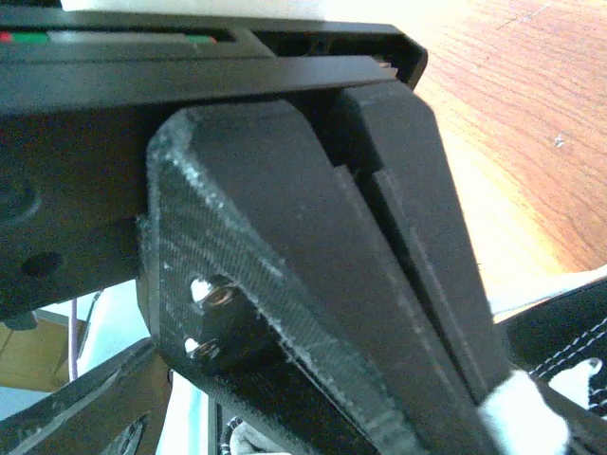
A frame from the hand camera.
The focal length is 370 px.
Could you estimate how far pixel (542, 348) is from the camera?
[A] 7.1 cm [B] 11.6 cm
B
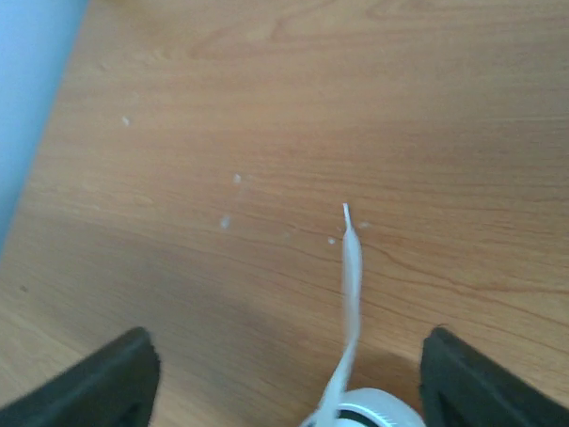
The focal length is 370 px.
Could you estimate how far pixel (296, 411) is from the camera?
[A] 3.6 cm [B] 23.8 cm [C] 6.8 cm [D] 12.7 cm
B
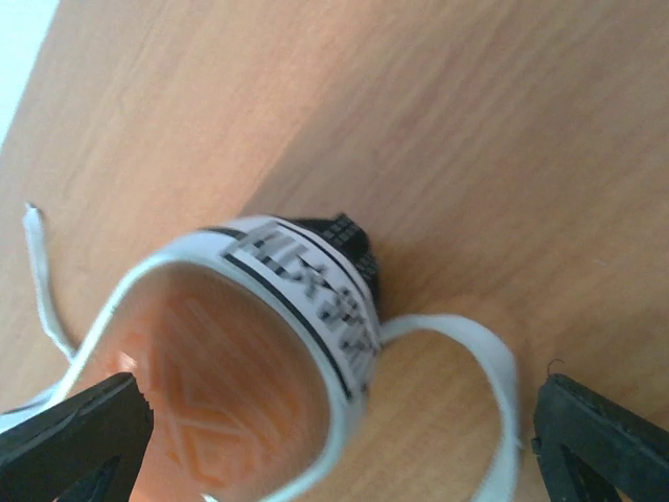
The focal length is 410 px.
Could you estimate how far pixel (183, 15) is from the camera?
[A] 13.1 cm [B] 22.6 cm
B
